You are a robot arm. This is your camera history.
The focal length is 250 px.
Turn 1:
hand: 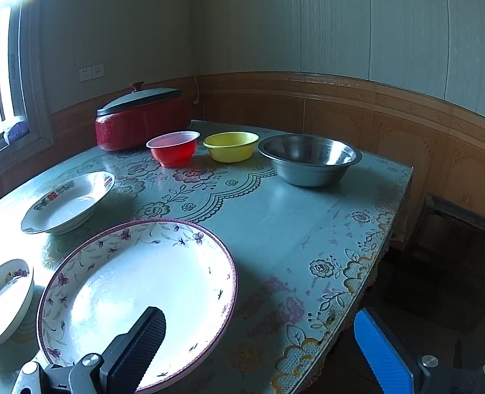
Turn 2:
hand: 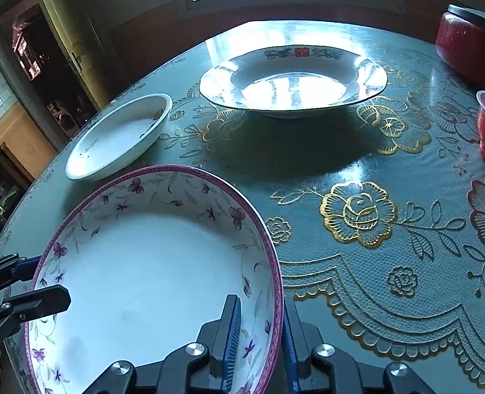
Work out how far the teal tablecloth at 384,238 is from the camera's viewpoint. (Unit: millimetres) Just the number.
140
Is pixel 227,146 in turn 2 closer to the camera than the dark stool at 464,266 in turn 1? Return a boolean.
True
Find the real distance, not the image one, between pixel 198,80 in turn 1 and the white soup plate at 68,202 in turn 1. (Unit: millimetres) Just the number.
1628
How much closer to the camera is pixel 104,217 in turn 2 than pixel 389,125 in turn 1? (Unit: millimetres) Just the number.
840
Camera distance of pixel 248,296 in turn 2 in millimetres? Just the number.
121
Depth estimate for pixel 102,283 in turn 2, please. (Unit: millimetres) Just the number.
156
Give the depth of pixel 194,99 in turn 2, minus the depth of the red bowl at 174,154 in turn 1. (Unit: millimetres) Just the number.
-166
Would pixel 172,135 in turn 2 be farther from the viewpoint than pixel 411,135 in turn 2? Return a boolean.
True
